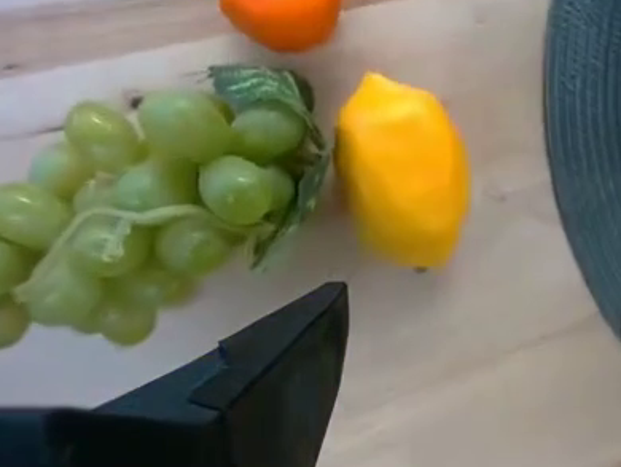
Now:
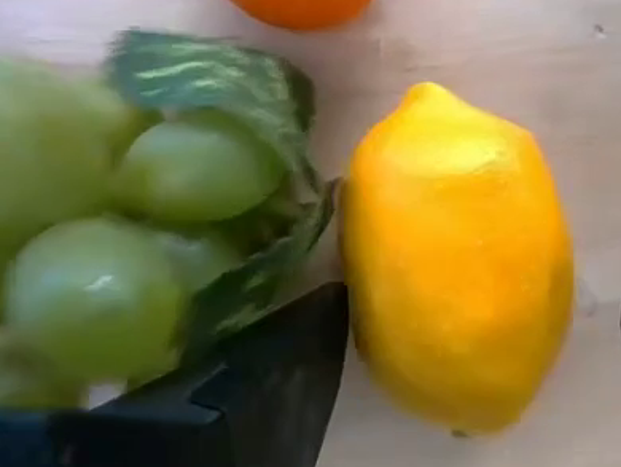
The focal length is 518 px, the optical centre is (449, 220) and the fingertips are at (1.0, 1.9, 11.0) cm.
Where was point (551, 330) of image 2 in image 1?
[460, 193]
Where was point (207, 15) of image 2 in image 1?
[237, 49]
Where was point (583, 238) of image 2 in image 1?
[487, 153]
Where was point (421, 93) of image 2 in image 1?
[368, 79]
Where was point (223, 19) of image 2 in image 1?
[247, 51]
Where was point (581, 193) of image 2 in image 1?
[483, 126]
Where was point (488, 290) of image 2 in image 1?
[422, 174]
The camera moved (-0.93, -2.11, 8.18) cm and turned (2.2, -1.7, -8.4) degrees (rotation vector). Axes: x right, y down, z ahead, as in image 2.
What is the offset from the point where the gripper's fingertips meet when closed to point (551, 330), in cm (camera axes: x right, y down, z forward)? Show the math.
In image 1: (460, 193)
Lens distortion: small
Without the rotation = (460, 193) rotated by (-2.2, 1.7, 8.4) degrees = (478, 216)
Shift in y = 216 - 330 = -114 px
Pixels from centre = 216 - 220 = -4 px
Depth = (focal length · move down - pixels from centre · move ahead) / shift = (518 · (-2.11) - (-4) · 8.18) / (-114) = (-1092.98 - (-32.72)) / (-114) = -1060.26 / (-114) = 9.3 cm
Right of the camera = (x - centre x) · depth / focal length = (551 - 449) · 9.3 / 518 = 1.8 cm
Down from the camera = (y - centre y) · depth / focal length = (330 - 220) · 9.3 / 518 = 2.0 cm
Offset = (right, down, depth) - fingertips = (1.8, 2.0, 9.3) - (1.0, 1.9, 11.0) = (0.8, 0.1, -1.7) cm
Between the fingers? yes
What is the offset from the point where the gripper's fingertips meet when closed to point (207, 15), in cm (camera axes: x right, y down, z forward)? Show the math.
In image 1: (237, 49)
Lens distortion: small
Without the rotation = (237, 49) rotated by (-2.2, 1.7, 8.4) degrees = (282, 45)
Shift in x = 282 - 207 = 75 px
Pixels from centre = 282 - 449 = -167 px
Depth = (focal length · move right - pixels from centre · move ahead) / shift = (518 · (-0.93) - (-167) · 8.18) / 75 = (-481.74 - (-1366.06)) / 75 = 884.32 / 75 = 11.8 cm
Right of the camera = (x - centre x) · depth / focal length = (207 - 449) · 11.8 / 518 = -5.5 cm
Down from the camera = (y - centre y) · depth / focal length = (15 - 220) · 11.8 / 518 = -4.7 cm
Offset = (right, down, depth) - fingertips = (-5.5, -4.7, 11.8) - (1.0, 1.9, 11.0) = (-6.5, -6.6, 0.8) cm
Between the fingers? no
